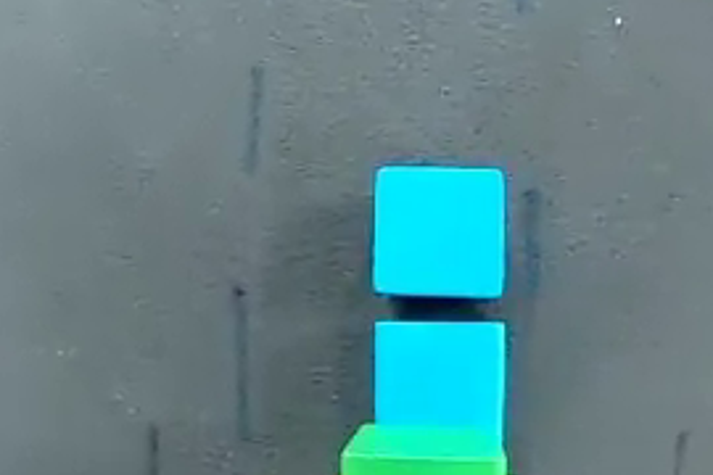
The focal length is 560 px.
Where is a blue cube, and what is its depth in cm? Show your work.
Pixel: (439, 220)
Opposite edges: (373, 233), (503, 233)
Apparent size = 503 - 373 = 130 px
True size ≈ 3.0 cm
Distance = focal length · true size / apparent size = 560 · 3.0 / 130 = 12.9 cm
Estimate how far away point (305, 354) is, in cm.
15.8
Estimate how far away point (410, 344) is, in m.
0.13
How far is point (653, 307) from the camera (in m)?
0.15
